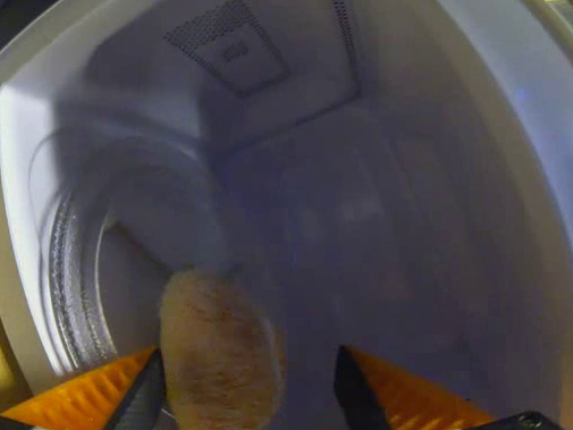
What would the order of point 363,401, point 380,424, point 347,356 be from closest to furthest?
point 380,424 → point 363,401 → point 347,356

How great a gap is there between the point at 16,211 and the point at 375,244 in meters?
0.343

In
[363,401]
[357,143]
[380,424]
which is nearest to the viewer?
[380,424]

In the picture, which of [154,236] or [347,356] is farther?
[154,236]

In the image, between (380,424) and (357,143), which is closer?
(380,424)

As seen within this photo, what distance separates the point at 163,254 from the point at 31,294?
10.6 centimetres

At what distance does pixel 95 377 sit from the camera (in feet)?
0.355

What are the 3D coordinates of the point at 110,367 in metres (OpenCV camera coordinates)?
(-0.068, 0.069, 0.119)

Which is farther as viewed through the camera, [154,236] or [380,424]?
[154,236]

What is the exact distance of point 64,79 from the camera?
0.149 metres

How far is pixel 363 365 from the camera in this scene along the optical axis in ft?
0.423

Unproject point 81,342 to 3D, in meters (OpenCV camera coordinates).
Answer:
(-0.090, 0.065, 0.133)

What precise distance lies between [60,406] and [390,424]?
0.333 feet

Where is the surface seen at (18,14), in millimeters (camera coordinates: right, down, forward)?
(-117, -102, 103)

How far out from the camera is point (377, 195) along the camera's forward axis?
391 millimetres

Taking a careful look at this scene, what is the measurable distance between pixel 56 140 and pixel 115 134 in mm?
51

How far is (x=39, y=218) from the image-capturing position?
13.3 centimetres

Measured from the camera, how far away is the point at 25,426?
0.062m

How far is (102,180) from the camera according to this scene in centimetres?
18.3

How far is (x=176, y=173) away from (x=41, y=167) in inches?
4.85

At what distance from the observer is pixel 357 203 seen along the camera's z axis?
396mm

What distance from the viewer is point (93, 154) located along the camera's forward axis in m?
0.182

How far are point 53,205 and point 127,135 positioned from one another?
9.1cm
